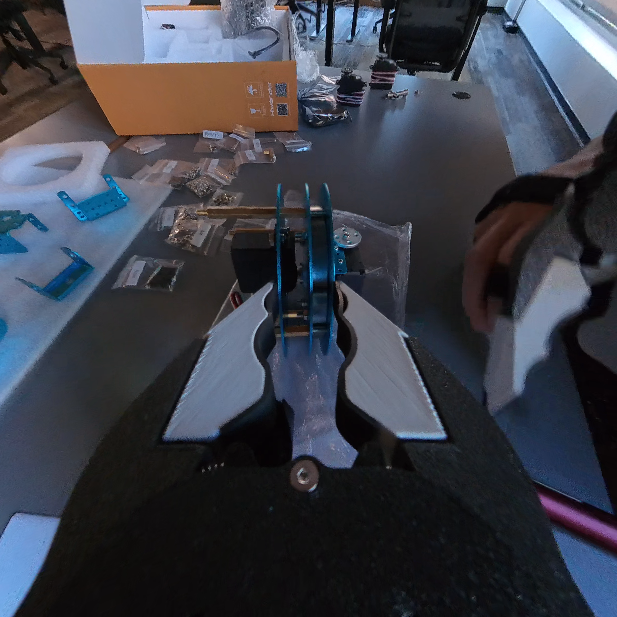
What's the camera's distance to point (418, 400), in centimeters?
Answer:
7.1
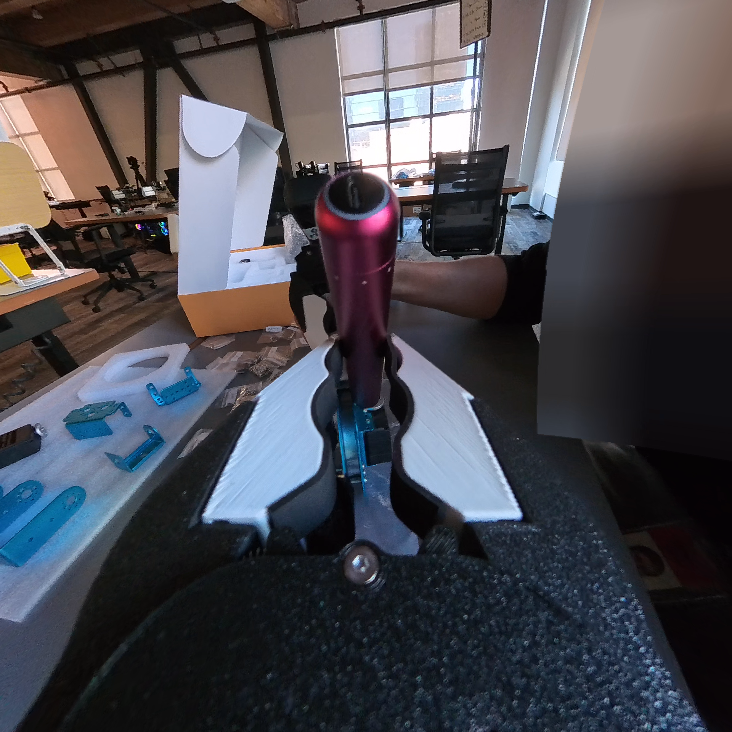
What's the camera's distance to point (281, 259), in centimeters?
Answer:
76.7
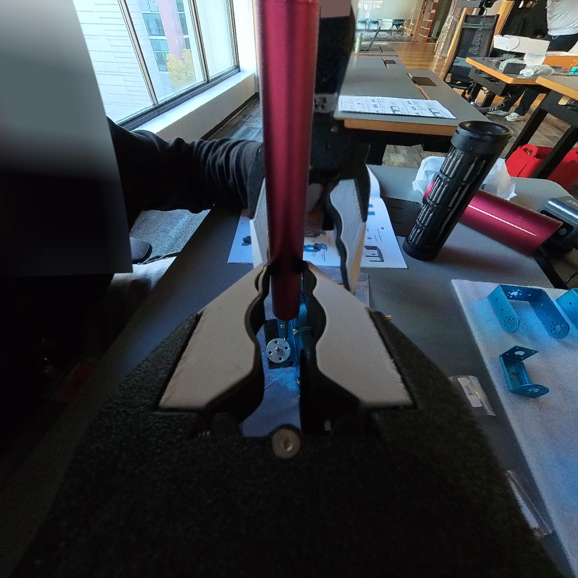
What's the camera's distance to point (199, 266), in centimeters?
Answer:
38.2
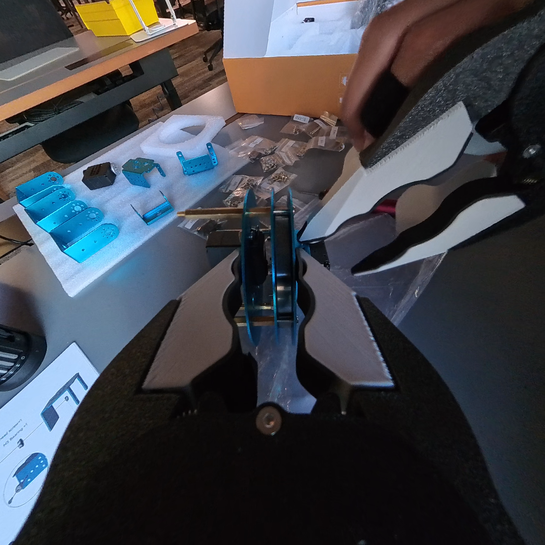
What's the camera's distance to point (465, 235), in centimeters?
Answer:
13.8
